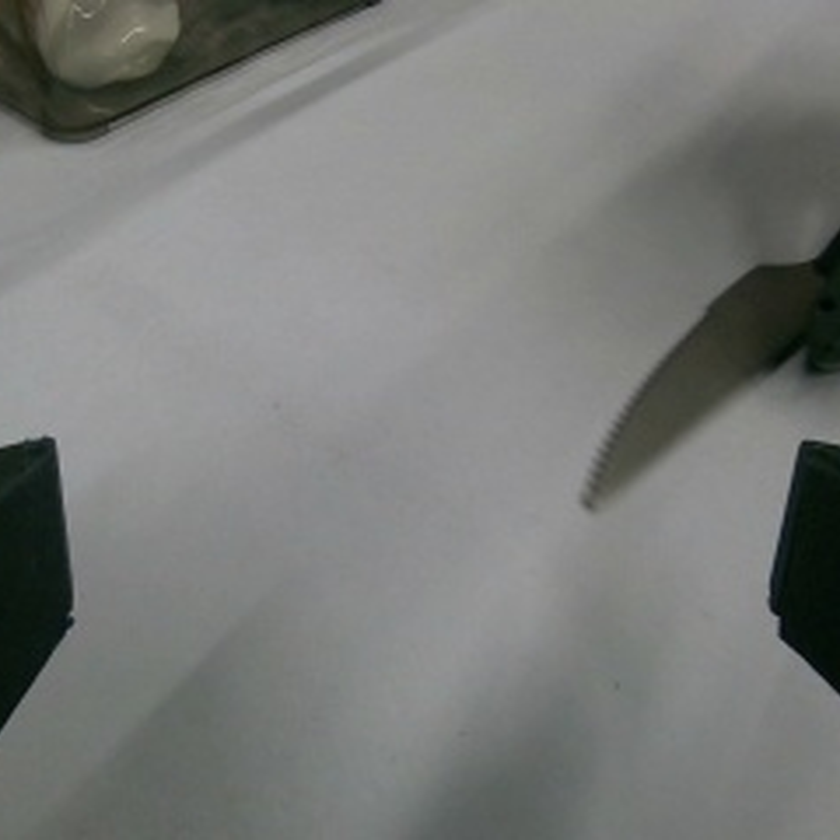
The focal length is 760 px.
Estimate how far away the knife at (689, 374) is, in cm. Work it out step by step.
Real span: about 1.7 cm
Edges: (669, 350), (716, 406)
Span in pixels = sqrt((716 - 669)^2 + (406 - 350)^2) = 73 px
Distance = focal length * real span / span in pixels = 760 * 1.7 / 73 = 17.7 cm
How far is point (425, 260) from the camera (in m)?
0.190
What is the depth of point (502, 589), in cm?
13.6
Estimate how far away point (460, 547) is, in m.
0.141
